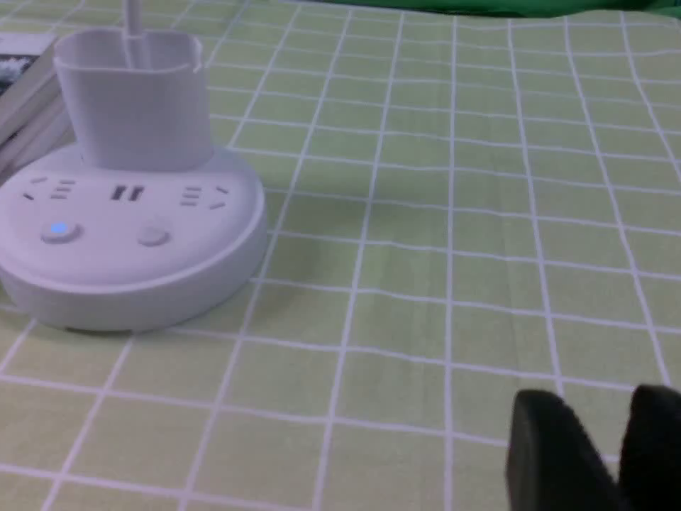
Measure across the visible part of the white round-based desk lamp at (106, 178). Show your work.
Physical size ~ 13.5 cm
Edge pixels: (54, 59), (171, 324)
Size in the image = sqrt((171 - 54)**2 + (324 - 59)**2) = 290 px
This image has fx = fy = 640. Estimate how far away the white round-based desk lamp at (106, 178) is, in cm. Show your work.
Distance from the camera = focal length * physical size / size in the image = 640 * 13.5 / 290 = 29.8 cm
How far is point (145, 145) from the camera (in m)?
0.33
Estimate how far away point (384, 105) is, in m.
0.46
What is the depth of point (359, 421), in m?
0.27
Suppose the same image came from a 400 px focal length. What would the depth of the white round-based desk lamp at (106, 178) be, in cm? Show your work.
Distance from the camera = focal length * physical size / size in the image = 400 * 13.5 / 290 = 18.6 cm
